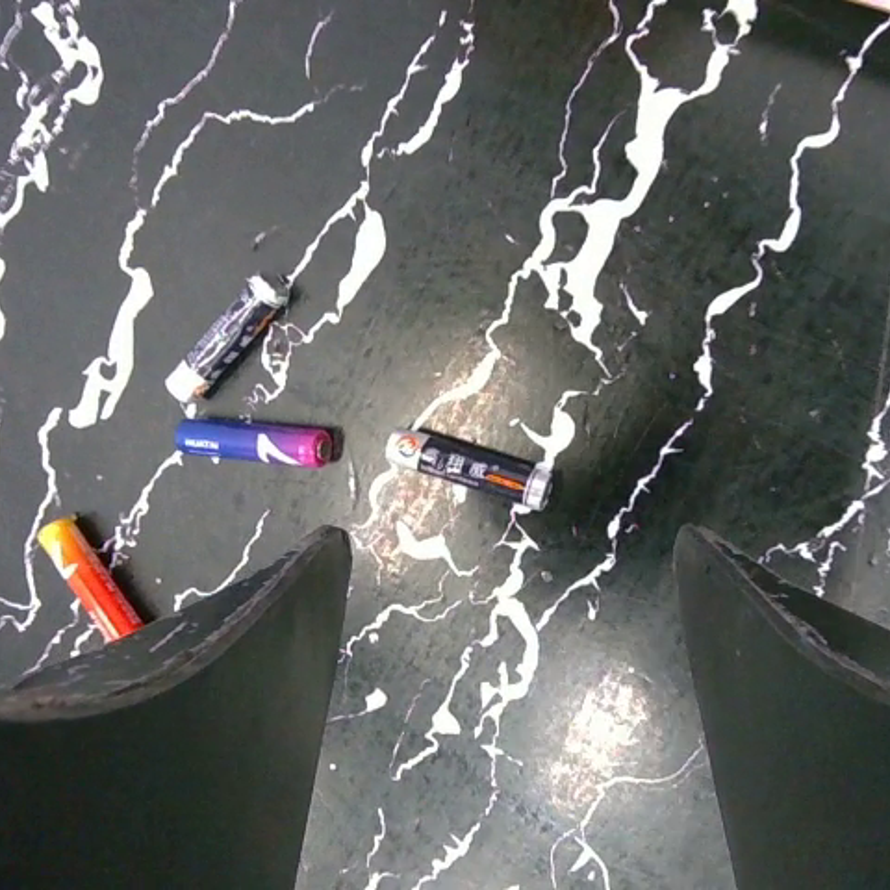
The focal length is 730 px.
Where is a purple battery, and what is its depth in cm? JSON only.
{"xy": [269, 444], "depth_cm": 19.2}
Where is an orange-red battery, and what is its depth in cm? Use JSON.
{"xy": [60, 538], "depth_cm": 21.2}
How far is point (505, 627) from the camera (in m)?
0.193
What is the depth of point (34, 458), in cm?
22.2
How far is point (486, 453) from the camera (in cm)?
18.3
